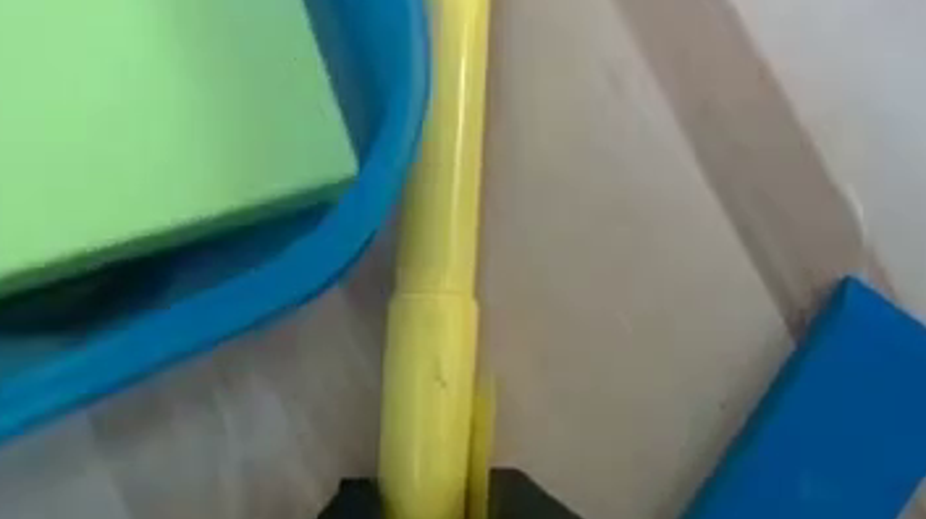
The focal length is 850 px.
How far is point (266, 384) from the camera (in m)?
0.11
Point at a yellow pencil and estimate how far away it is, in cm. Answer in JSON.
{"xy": [436, 284], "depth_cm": 10.7}
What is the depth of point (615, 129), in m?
0.11
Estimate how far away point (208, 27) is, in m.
0.09
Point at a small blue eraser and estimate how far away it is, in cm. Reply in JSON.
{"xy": [814, 480], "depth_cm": 10.3}
